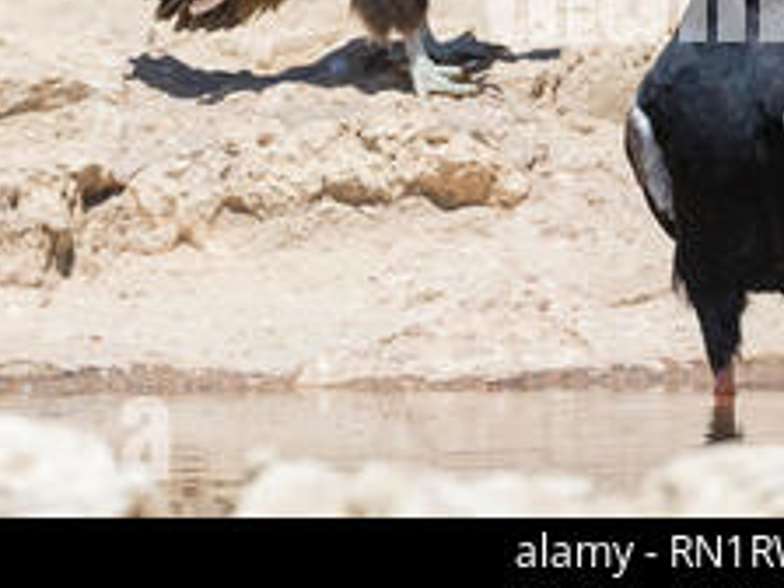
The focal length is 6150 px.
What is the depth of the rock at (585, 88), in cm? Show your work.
Edges: (530, 96), (656, 47)
Physical span ≈ 37.6 cm
Span in the image = √((656 - 530)² + (96 - 47)²) = 135 px
Distance = focal length · physical span / span in the image = 6150 · 37.6 / 135 = 1712.9 cm
